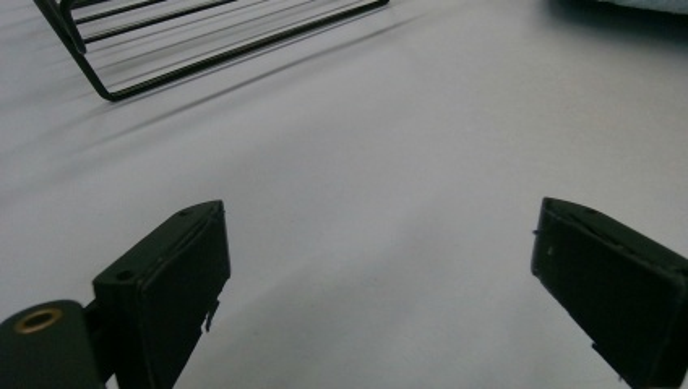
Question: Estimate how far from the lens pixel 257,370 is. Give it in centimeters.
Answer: Approximately 11.7 centimeters.

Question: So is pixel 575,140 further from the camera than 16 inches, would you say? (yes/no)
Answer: No.

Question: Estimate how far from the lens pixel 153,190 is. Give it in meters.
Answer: Approximately 0.156 meters.

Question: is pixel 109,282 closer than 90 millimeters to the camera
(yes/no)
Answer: Yes.

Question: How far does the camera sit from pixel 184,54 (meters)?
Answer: Approximately 0.213 meters.

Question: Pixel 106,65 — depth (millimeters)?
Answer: Approximately 203 millimeters.

